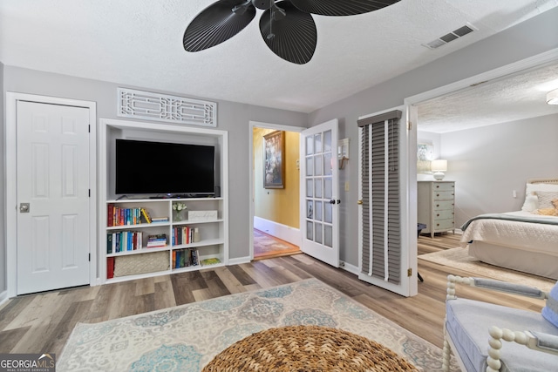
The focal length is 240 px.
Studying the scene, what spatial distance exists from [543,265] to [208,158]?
4.61m

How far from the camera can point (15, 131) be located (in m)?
2.54

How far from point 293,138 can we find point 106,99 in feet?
9.89

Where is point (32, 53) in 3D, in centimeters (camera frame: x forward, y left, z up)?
(231, 232, 125)

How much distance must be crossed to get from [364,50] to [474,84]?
98cm

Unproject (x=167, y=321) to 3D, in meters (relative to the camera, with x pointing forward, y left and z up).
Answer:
(2.10, 0.95, -1.16)

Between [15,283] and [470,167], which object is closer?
[15,283]

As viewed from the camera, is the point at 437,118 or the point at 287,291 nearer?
the point at 287,291

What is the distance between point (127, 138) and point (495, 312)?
3880 millimetres

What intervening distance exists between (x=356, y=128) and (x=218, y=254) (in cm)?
272

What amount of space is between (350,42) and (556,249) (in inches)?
138

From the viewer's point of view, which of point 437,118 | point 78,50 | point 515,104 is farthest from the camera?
point 437,118

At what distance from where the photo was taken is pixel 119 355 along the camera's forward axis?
168 centimetres

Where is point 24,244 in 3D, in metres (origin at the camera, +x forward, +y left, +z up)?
(2.58, 2.68, -0.62)

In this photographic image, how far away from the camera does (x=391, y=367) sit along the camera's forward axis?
97cm

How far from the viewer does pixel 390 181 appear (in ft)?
8.93

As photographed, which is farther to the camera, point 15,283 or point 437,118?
point 437,118

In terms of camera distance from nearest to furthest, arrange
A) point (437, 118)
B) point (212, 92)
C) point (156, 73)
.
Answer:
1. point (156, 73)
2. point (212, 92)
3. point (437, 118)

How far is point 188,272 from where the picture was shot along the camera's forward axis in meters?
3.30

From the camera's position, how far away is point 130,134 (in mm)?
3217

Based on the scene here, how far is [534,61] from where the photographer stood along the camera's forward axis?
1.75 metres

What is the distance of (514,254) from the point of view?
132 inches

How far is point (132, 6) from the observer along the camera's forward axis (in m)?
1.69
